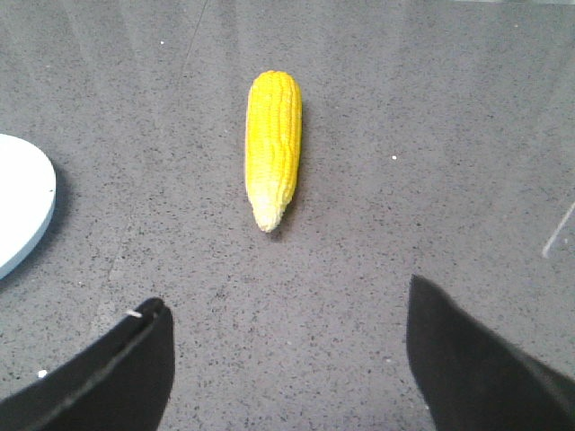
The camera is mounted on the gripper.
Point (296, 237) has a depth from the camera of 353mm.
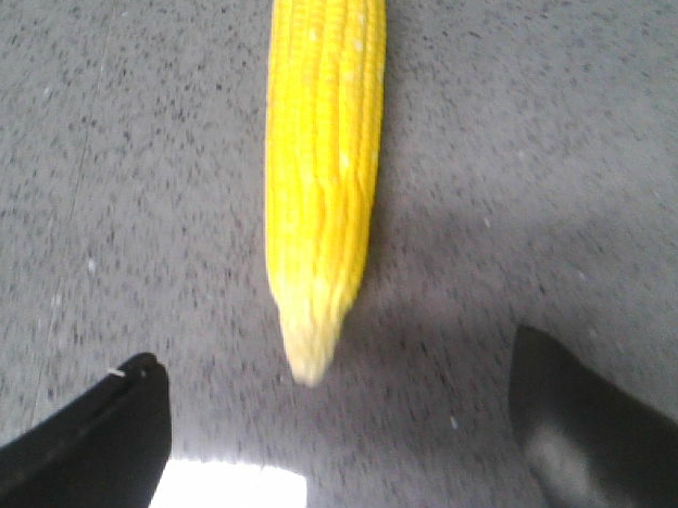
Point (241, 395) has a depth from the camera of 230mm.
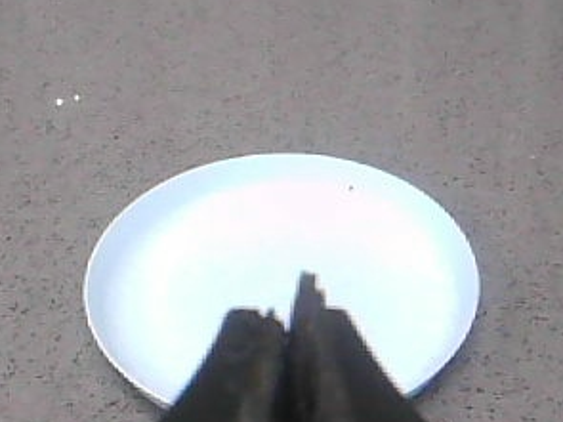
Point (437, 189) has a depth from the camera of 521mm.
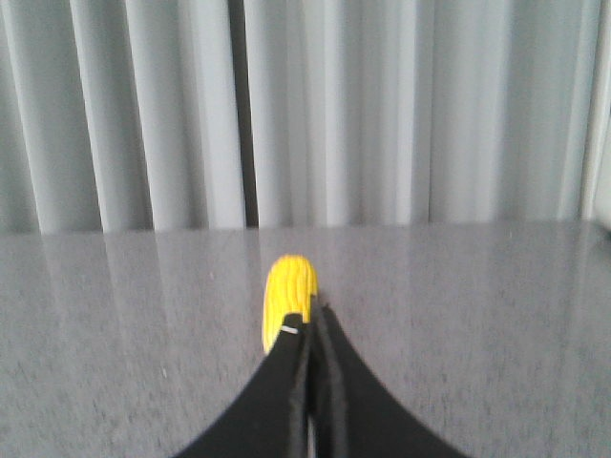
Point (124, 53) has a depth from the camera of 732mm.
